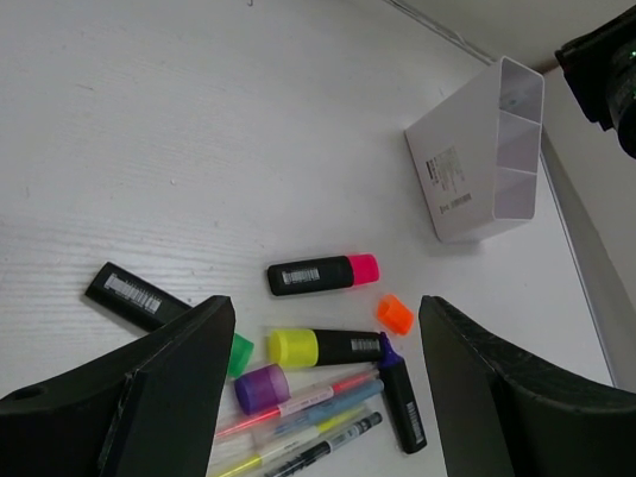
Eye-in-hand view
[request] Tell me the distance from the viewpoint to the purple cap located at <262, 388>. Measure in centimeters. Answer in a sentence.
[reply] The distance from the camera to the purple cap located at <262, 388> is 30.1 cm.
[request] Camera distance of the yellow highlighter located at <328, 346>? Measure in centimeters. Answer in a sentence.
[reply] The z-distance from the camera to the yellow highlighter located at <328, 346> is 34.2 cm.
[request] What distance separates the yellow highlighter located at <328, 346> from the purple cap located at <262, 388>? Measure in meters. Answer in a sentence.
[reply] distance from the yellow highlighter located at <328, 346> to the purple cap located at <262, 388> is roughly 0.063 m
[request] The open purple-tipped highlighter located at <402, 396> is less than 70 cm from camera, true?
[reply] Yes.
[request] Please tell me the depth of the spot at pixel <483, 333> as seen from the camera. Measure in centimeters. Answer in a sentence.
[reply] From the viewpoint of this photo, the spot at pixel <483, 333> is 10.4 cm away.
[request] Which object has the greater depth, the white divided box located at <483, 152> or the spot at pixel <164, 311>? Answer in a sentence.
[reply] For the white divided box located at <483, 152> versus the spot at pixel <164, 311>, the deeper object is the white divided box located at <483, 152>.
